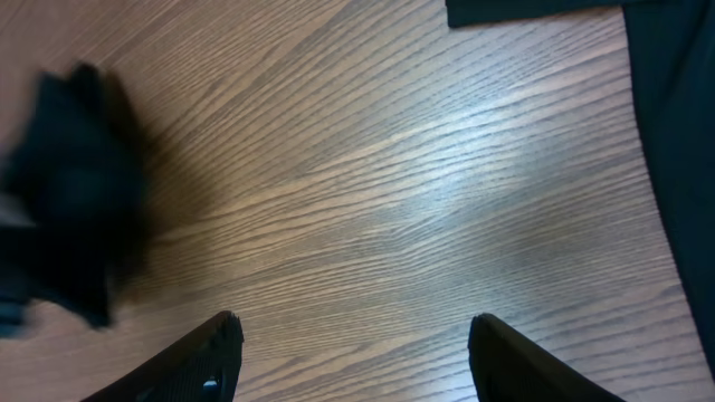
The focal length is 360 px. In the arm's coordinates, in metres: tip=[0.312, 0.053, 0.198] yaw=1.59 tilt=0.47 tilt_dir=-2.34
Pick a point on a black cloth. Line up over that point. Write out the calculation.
Black cloth: pixel (668, 24)
Where the gripper would land: (444, 218)
Gap right in the picture: about 0.133 m
Gap up in the picture: about 0.130 m
Picture right, in the arm's axes = (cos(yaw), sin(yaw)) = (cos(1.59), sin(1.59)) = (-0.019, 1.000)
Picture up, in the arm's axes = (-sin(yaw), cos(yaw)) = (-1.000, -0.019)
Move = gap right * picture right + gap up * picture up = 0.133 * (-0.019, 1.000) + 0.130 * (-1.000, -0.019) = (-0.133, 0.131) m
Target = tip + move = (0.312, 0.053) + (-0.133, 0.131) = (0.179, 0.184) m
Length of the move = sqrt((-0.133)^2 + 0.131^2) = 0.187 m
Lined up before the move (within 0.02 m)? 0.187 >= 0.02, so no
